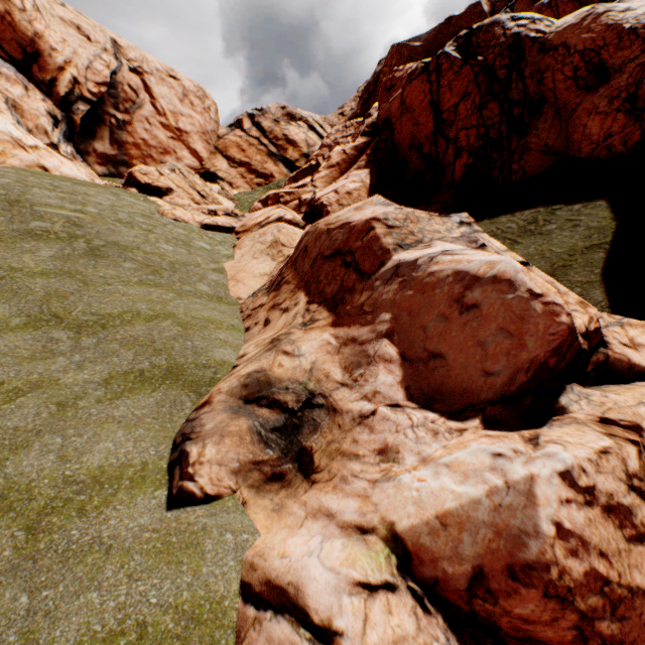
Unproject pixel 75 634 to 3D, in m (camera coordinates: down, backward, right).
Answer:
(4.58, -4.74, -3.64)

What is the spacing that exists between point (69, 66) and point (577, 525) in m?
45.4

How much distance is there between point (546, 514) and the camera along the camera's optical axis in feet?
15.8

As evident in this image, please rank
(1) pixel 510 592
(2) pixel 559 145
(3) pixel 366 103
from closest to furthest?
(1) pixel 510 592, (2) pixel 559 145, (3) pixel 366 103

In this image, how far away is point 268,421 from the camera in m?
8.09

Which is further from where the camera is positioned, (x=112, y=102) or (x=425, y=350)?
(x=112, y=102)

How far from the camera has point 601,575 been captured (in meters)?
4.64

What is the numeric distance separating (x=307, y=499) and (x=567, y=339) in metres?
6.28

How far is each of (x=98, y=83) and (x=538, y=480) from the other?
152 feet

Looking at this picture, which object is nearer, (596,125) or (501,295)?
(501,295)

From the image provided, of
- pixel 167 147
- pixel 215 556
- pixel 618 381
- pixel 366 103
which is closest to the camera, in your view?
pixel 215 556

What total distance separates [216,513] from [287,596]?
2332 millimetres

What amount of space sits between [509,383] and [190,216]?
81.8 ft

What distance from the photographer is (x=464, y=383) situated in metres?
7.22

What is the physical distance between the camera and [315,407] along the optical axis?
817 cm

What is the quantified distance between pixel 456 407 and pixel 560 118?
25174mm

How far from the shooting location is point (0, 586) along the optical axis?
16.8ft

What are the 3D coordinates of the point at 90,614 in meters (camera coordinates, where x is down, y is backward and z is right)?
(4.46, -4.93, -3.55)

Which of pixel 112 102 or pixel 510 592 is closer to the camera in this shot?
pixel 510 592

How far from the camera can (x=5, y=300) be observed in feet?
35.1

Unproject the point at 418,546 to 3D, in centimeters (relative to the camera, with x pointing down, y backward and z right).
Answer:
(373, -537, 160)

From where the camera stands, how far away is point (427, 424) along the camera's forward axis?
6836mm

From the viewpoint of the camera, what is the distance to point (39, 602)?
16.5ft
